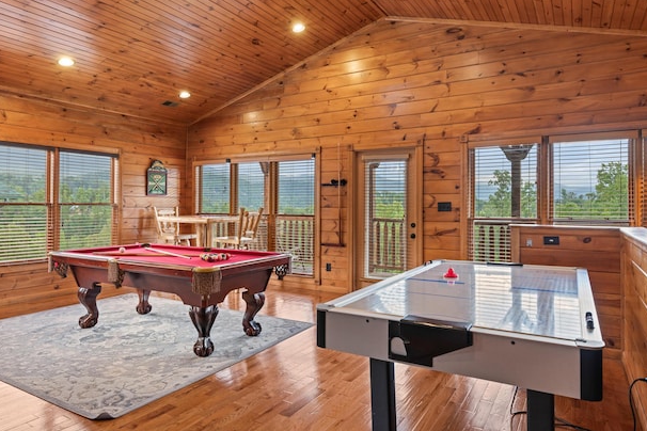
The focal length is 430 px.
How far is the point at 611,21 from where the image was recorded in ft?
13.4

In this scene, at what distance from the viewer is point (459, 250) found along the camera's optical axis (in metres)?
5.13

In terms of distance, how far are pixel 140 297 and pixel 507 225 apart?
4.21m

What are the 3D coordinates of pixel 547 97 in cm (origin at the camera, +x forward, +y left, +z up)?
(464, -241, 127)

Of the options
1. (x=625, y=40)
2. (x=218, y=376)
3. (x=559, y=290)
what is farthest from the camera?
(x=625, y=40)

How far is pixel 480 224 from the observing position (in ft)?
16.5

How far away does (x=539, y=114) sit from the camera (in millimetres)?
4677

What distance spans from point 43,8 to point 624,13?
208 inches

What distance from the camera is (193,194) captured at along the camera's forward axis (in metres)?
7.42

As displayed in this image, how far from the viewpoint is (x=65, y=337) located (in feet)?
12.5

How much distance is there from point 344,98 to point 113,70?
297cm

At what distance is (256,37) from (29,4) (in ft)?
7.72

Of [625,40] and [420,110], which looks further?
[420,110]

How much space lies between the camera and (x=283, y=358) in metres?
3.37

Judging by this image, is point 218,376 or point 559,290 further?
point 218,376

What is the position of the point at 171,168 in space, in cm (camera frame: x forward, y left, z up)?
(723, 259, 81)

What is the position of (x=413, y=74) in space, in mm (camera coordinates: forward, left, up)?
(5384, -1132, 1777)

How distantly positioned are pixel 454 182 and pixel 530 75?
4.64 feet

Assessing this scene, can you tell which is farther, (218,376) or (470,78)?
(470,78)

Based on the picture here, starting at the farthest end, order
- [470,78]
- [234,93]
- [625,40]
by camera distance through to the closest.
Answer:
[234,93]
[470,78]
[625,40]

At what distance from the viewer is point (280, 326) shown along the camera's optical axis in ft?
13.9

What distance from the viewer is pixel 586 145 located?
450 cm

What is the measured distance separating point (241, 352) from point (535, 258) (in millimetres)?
2569
